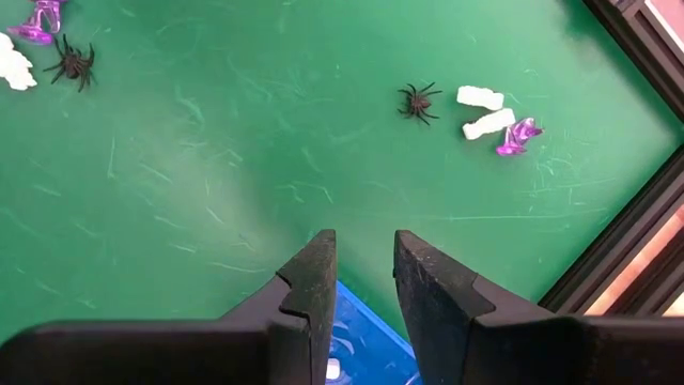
> What move, in millimeters along the camera axes (x right, y down, z forward), would bring the gripper's fingertips exactly to the small black spider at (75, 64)?
-181, -99, 113
> What are the coordinates, in millimeters, of the small white trinket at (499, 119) in a camera-centered frame with axes x right, y down, z forward?
115, -52, 251
